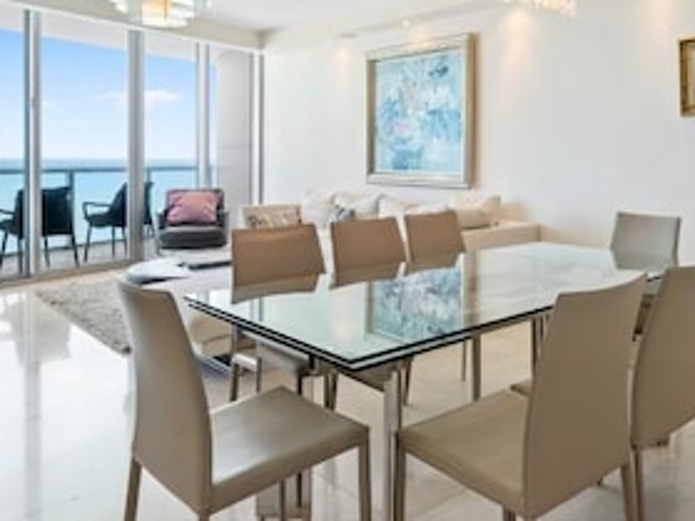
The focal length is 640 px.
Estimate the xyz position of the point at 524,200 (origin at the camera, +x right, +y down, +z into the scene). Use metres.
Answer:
(1.46, -0.49, 4.99)

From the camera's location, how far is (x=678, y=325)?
1.81 metres

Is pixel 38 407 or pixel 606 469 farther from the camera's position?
pixel 38 407

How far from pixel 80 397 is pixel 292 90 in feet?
15.8

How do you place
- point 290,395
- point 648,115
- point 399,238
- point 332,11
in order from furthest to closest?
point 332,11, point 648,115, point 399,238, point 290,395

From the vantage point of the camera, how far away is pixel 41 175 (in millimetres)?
6644

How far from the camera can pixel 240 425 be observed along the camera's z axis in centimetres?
197

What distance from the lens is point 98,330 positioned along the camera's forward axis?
15.8 feet

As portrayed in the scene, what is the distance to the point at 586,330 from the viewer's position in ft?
4.86

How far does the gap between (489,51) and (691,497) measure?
392cm

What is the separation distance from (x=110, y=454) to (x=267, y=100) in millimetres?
5717

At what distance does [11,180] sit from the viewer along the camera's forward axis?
7.05 meters

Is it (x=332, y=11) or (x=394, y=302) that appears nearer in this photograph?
(x=394, y=302)

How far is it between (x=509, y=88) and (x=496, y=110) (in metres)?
0.22

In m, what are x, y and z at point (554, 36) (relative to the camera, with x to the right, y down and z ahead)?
(1.61, -1.74, 4.60)

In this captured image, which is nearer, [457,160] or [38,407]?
[38,407]

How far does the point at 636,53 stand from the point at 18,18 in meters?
5.59

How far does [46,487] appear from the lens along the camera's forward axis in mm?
2713

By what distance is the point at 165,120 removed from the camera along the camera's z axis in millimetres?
7498

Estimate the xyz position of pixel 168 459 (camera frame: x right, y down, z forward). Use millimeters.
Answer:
(-423, 487, 1774)

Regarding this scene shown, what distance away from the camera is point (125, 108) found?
7060mm

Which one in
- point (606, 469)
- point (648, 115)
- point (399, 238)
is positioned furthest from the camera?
point (648, 115)

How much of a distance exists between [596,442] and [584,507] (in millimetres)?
803
